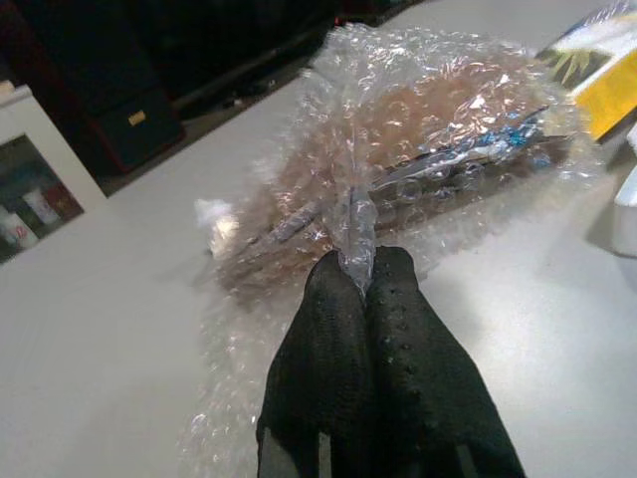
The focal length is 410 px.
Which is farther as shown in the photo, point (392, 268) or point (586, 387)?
point (586, 387)

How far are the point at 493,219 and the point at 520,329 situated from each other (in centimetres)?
9.9

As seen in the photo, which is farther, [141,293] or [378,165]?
[141,293]

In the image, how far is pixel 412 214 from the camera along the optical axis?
0.360 feet

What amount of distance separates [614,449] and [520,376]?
38 mm

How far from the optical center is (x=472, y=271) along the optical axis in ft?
0.745

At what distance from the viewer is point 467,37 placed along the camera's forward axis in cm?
11.2

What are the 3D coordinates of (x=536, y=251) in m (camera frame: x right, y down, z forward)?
(0.118, 0.007, 0.223)

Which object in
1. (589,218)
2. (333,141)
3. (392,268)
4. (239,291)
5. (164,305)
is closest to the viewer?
(392,268)

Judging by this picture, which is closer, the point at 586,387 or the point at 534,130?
the point at 534,130

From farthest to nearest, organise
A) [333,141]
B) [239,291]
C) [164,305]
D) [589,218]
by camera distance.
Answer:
[164,305]
[589,218]
[239,291]
[333,141]

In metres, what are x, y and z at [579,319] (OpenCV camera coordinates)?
(0.116, 0.036, 0.181)

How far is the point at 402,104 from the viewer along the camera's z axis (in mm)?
110

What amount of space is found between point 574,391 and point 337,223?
0.127m

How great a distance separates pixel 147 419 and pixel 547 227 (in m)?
0.249

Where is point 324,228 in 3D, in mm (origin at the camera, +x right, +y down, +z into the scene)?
(1, -3, 108)

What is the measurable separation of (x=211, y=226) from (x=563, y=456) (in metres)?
0.246

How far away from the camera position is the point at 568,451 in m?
0.141

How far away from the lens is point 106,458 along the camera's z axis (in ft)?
0.679

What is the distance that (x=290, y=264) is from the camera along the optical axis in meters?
0.122

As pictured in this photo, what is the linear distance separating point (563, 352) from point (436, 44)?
0.138m

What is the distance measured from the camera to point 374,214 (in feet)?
0.334

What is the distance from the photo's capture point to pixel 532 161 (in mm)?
103
